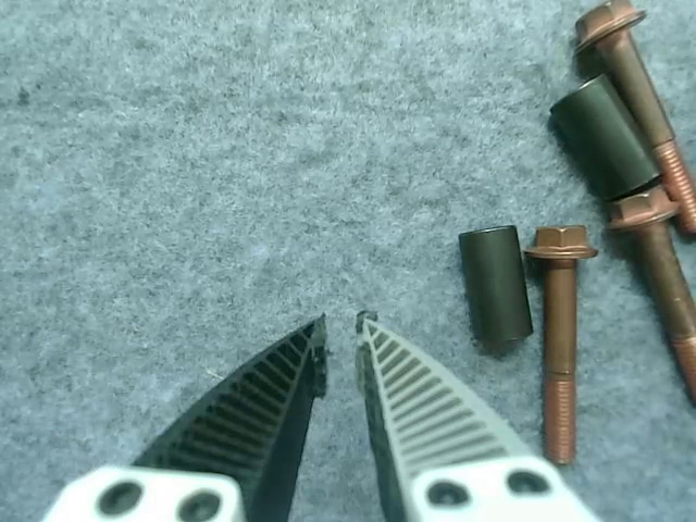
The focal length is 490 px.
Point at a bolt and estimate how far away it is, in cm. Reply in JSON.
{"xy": [558, 325], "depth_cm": 15.0}
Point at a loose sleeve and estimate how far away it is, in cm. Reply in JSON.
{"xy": [496, 284], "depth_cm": 14.6}
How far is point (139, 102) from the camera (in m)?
0.17
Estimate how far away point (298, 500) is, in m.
0.17
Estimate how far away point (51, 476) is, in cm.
17.1
